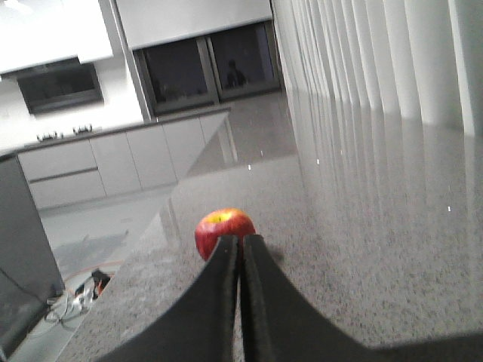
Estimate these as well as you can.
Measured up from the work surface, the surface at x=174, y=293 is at zero centimetres.
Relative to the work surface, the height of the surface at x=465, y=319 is zero centimetres.
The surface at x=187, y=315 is seventeen centimetres above the work surface.
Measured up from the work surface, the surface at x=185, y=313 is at seventeen centimetres.
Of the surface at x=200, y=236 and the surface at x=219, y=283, the surface at x=200, y=236 is lower.
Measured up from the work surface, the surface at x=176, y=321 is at seventeen centimetres.
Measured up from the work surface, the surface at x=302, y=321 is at sixteen centimetres.
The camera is twenty-one centimetres above the work surface.
